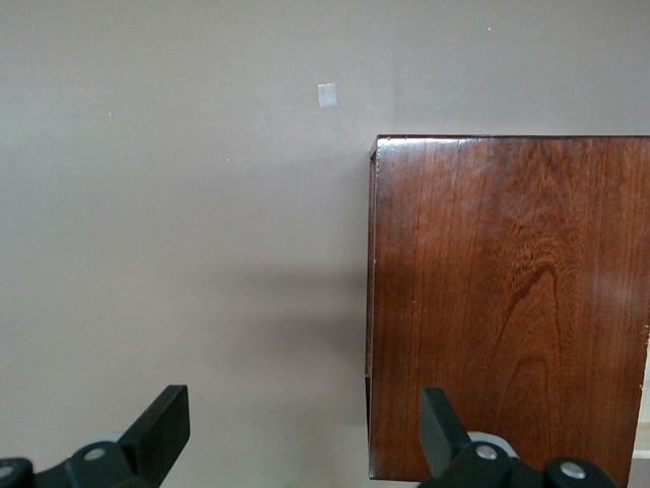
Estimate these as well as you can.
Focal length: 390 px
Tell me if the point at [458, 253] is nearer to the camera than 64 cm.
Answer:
yes
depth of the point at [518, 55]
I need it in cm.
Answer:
52.1 cm
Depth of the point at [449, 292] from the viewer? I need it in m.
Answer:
0.365 m
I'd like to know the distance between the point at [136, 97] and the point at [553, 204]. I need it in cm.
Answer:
54.8 cm
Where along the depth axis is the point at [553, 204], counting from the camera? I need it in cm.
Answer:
34.6 cm
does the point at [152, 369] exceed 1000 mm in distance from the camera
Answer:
no
